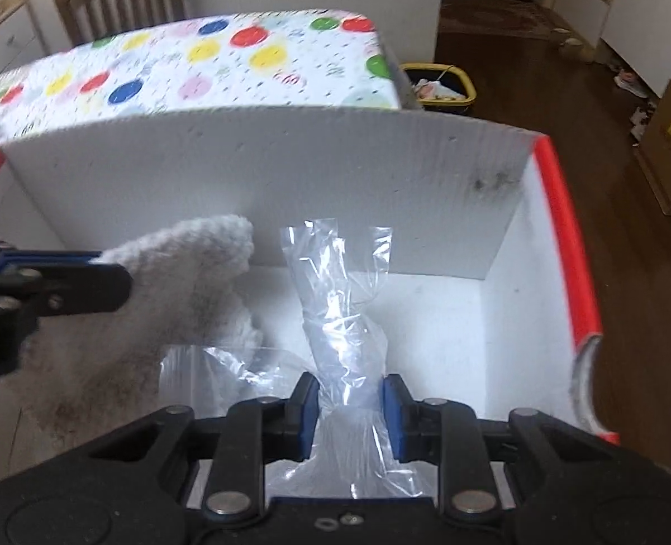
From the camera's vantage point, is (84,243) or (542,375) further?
(84,243)

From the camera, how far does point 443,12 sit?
202.9 cm

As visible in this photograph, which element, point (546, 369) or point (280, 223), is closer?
point (546, 369)

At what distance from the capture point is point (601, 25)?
65.22 inches

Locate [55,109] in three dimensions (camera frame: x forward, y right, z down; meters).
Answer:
(0.375, -0.326, -0.191)

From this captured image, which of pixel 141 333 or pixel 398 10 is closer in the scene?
pixel 141 333

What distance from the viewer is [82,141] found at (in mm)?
169

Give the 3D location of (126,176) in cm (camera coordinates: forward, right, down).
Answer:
(18.7, -10.5, -4.8)

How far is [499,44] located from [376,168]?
223.8cm

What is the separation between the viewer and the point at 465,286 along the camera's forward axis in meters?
0.22

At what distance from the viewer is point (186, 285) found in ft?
0.59

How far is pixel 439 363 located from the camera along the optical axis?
20.4cm

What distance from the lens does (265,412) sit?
3.67 inches

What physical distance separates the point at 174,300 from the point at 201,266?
0.02 meters

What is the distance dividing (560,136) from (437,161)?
1.61 m

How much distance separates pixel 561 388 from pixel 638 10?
2267mm

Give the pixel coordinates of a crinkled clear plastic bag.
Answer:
(340, 296)

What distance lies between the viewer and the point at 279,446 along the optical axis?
0.297 ft
